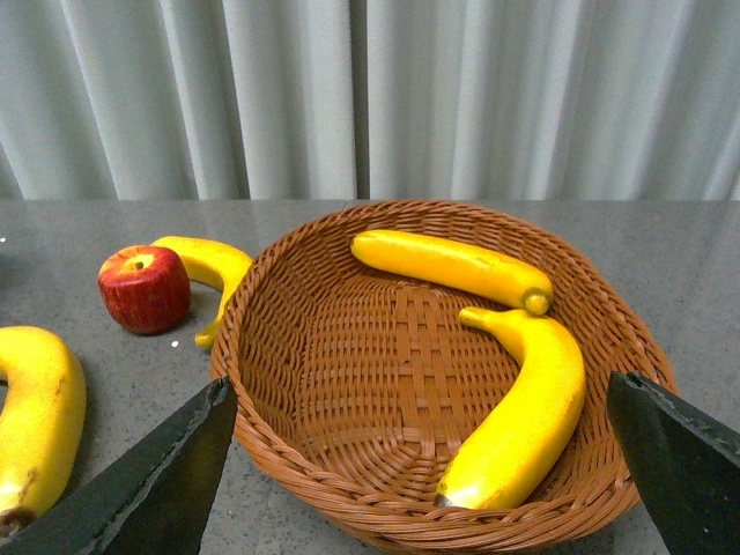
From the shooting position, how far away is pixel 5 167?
0.659 meters

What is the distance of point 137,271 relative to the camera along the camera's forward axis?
0.359m

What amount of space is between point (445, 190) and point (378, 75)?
190 millimetres

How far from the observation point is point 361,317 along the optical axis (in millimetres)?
380

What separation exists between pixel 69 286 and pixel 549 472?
1.504 feet

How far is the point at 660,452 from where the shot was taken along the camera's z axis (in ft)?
0.275

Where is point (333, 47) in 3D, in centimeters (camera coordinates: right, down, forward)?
(-4.5, -28.6, 55.6)

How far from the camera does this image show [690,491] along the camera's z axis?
7.7cm

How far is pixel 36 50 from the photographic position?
588 mm

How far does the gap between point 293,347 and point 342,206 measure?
1.145 feet

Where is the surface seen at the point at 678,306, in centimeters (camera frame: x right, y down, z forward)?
(27.9, 2.2, 41.3)

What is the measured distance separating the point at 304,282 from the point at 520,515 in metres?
0.253

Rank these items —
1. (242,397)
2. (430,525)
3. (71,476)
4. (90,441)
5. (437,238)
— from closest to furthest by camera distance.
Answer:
(430,525) < (242,397) < (71,476) < (90,441) < (437,238)

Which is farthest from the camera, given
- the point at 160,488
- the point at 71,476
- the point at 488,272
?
the point at 488,272

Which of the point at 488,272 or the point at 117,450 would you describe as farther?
the point at 488,272

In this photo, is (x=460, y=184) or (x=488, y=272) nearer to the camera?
(x=488, y=272)

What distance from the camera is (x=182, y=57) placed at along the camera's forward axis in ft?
1.869

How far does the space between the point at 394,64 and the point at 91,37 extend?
373 mm

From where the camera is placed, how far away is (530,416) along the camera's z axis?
0.241m

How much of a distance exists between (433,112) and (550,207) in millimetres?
208

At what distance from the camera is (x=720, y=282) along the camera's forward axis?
450mm

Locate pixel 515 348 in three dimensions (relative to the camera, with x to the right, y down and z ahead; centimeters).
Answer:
(10.1, 4.6, 32.0)
